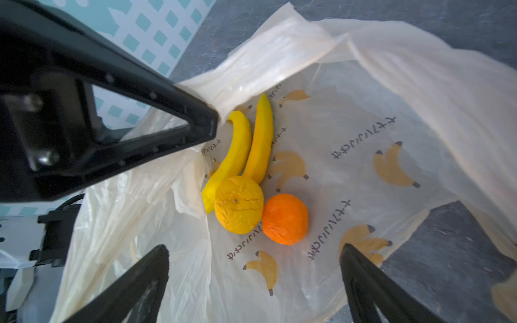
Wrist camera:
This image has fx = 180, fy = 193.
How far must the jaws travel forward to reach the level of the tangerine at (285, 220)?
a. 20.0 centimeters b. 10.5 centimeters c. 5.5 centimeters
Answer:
b.
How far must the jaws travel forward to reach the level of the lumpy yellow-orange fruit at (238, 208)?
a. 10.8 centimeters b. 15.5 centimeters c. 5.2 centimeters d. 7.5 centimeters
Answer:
a.
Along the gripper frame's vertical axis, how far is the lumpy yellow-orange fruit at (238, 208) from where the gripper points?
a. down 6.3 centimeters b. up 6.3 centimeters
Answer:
a.
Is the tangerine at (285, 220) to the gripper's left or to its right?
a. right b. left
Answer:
a.
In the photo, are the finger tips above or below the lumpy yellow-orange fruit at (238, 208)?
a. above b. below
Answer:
b.
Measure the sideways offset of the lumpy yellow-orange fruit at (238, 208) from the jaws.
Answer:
left 2.0 centimeters
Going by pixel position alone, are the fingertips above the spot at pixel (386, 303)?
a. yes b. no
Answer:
a.
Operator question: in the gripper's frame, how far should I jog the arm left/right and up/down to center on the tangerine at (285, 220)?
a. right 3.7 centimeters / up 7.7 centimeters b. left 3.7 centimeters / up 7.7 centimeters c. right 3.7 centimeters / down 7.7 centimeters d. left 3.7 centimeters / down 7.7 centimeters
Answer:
c.
